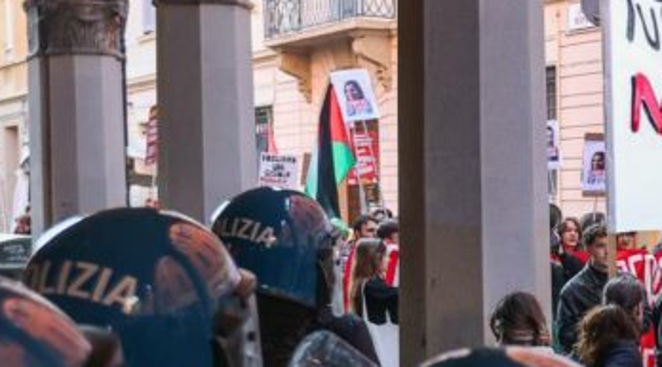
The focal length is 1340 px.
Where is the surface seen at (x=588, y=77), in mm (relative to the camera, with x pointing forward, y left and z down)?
(16926, -3266, -1361)

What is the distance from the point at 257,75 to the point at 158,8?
16.5 meters

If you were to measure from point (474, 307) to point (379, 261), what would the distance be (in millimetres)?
3353

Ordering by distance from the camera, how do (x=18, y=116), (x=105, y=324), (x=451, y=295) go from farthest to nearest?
(x=18, y=116) → (x=451, y=295) → (x=105, y=324)

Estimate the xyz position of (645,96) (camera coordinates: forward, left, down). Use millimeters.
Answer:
(5469, -1295, -365)

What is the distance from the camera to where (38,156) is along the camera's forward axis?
43.3 ft

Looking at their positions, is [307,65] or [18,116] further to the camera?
[18,116]

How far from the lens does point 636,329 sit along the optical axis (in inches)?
224

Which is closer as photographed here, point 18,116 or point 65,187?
point 65,187

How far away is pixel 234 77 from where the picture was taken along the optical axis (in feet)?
29.5

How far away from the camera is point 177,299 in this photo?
236 centimetres

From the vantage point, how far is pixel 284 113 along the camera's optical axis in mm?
24907

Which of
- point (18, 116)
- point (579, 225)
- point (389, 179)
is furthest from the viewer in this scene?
point (18, 116)

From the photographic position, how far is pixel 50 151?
41.5ft

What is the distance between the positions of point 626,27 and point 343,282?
5828mm

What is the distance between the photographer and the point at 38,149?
43.1 ft

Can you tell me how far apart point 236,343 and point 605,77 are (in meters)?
3.30

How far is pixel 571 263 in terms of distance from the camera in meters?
9.96

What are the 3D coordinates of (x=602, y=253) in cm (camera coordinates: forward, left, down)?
(806, -165, 42)

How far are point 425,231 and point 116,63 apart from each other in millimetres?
7564

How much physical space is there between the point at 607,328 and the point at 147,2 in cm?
2283

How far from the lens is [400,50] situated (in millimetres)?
5761

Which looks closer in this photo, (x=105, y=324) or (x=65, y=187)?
(x=105, y=324)
